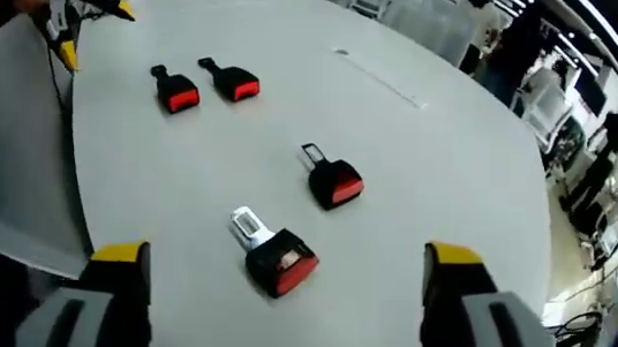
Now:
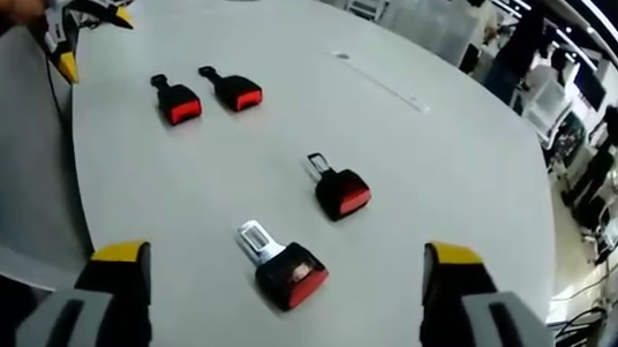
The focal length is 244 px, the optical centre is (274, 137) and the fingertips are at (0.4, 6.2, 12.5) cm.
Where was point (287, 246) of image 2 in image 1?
[277, 232]
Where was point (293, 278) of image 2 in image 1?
[282, 264]
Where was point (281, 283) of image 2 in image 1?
[272, 269]
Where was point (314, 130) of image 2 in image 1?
[311, 122]
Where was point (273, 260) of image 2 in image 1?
[263, 246]
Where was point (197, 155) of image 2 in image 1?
[194, 143]
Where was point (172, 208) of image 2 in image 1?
[168, 195]
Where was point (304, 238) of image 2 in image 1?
[295, 225]
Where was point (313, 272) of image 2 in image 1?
[302, 259]
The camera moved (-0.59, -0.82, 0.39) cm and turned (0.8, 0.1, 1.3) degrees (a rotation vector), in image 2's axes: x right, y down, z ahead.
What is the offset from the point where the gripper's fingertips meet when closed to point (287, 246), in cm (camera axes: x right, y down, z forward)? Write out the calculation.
Same point in image 1: (277, 232)
Lens distortion: too large to triangulate
Estimated depth ≈ 19.8 cm
Right of the camera ≈ 1.1 cm
Down from the camera ≈ 9.5 cm
Offset = (right, down, depth) - fingertips = (1.1, 9.5, 19.8) - (0.4, 6.2, 12.5) = (0.7, 3.3, 7.3) cm
Between the fingers? no
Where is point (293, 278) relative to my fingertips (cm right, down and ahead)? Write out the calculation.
Same point in image 1: (282, 264)
Lens distortion: too large to triangulate
Estimated depth ≈ 17.0 cm
Right of the camera ≈ 1.5 cm
Down from the camera ≈ 11.1 cm
Offset = (right, down, depth) - fingertips = (1.5, 11.1, 17.0) - (0.4, 6.2, 12.5) = (1.1, 4.9, 4.5) cm
Between the fingers? no
